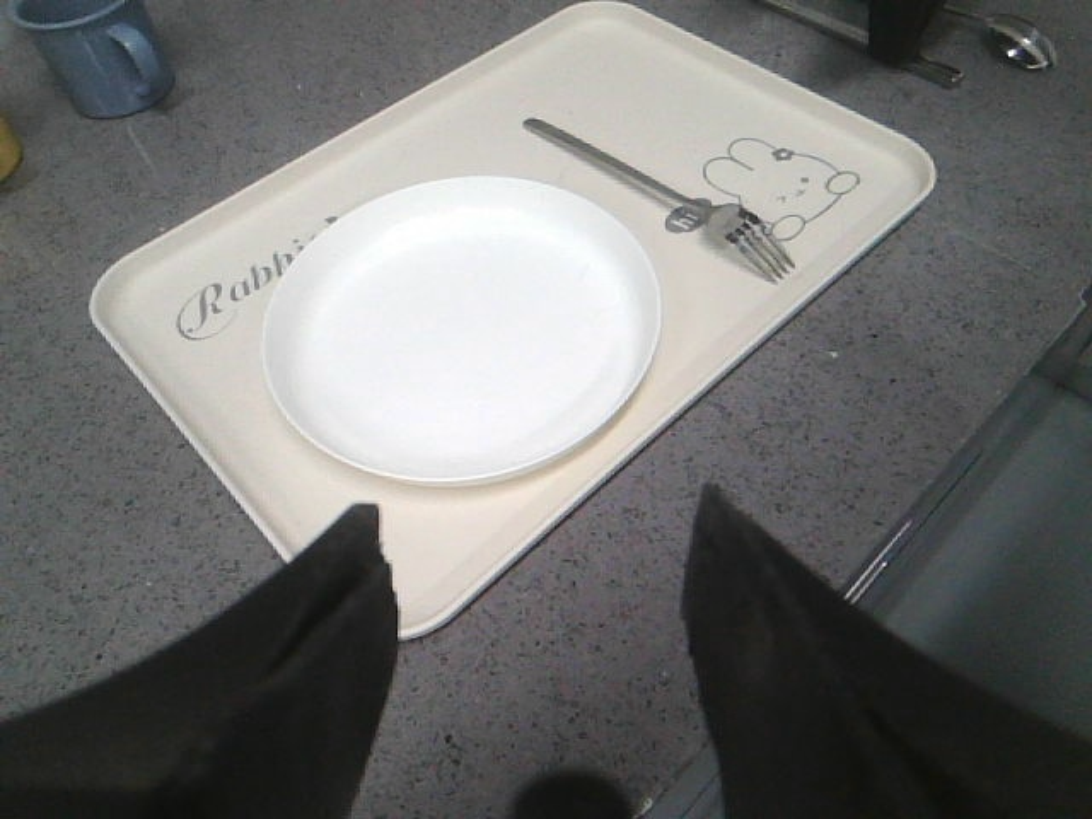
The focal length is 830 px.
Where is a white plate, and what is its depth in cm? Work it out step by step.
Pixel: (464, 328)
Edges: (265, 331), (657, 331)
Size in pixels = 657 - 265 = 392 px
True size: about 18.1 cm
Depth = focal length * true size / size in pixels = 830 * 18.1 / 392 = 38.3 cm
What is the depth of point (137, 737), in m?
0.07
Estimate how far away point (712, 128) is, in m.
0.48
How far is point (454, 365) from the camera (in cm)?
38.8
